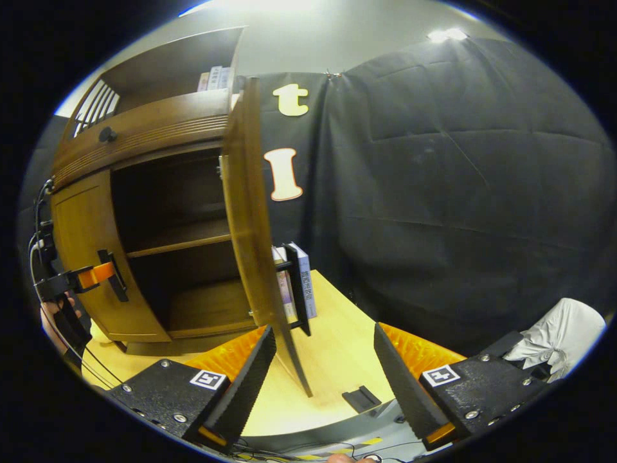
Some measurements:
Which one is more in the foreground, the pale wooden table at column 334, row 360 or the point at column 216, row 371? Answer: That would be the point at column 216, row 371.
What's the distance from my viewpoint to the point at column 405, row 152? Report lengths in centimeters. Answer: Depth: 68.3 centimeters.
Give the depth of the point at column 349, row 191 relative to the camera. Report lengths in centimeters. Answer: About 94.0 centimeters from the camera.
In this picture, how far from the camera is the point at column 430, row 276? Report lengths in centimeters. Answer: Roughly 64.4 centimeters from the viewpoint.
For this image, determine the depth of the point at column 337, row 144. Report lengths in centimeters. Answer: 95.3 centimeters.
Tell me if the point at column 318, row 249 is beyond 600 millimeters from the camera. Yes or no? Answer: Yes
